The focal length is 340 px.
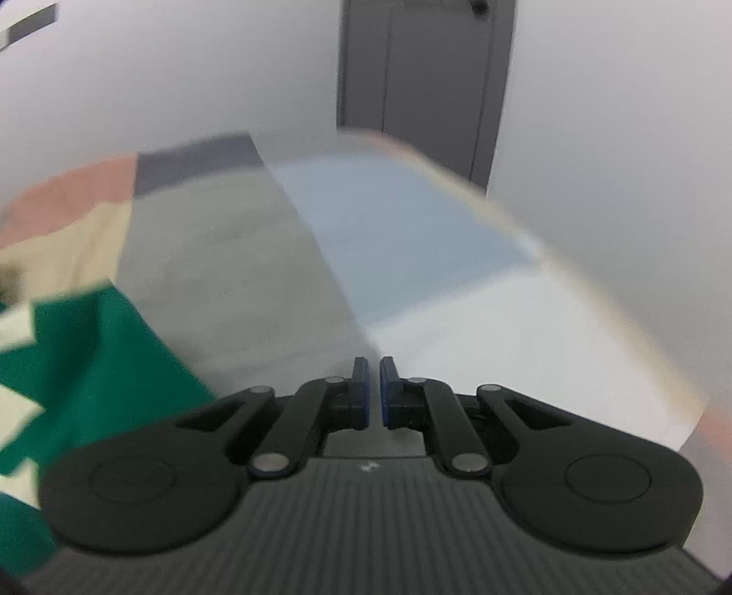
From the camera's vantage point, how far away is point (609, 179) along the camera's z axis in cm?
52.6

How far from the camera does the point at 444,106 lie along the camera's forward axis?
0.894 metres

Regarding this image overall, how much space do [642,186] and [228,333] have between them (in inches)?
27.84

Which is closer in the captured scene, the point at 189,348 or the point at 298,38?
the point at 189,348

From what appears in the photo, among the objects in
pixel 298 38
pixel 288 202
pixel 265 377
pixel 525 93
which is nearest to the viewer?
pixel 265 377

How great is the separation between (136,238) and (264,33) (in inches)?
55.30

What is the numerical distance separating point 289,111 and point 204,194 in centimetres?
137.2

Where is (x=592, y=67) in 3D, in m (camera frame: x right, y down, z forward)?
(0.468, -0.445, 0.466)

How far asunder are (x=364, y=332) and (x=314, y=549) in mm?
128

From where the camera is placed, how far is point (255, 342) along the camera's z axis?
0.155 m

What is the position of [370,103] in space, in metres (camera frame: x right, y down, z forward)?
(0.019, -0.726, 1.226)

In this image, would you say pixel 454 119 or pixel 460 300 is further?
pixel 454 119

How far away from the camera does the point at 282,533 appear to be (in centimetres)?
3.8

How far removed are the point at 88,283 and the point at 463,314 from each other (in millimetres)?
237

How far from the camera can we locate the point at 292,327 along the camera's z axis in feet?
0.537

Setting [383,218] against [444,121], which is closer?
[383,218]

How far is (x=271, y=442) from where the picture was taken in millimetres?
61

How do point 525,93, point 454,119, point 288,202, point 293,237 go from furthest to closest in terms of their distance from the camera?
point 454,119 > point 525,93 > point 288,202 > point 293,237

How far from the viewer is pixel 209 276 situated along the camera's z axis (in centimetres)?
18.7

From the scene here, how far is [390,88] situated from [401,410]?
1.253 metres

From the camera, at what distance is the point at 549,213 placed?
2.251 feet

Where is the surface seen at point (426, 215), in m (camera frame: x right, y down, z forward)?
(0.046, -0.052, 0.252)

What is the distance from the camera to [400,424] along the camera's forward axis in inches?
3.58
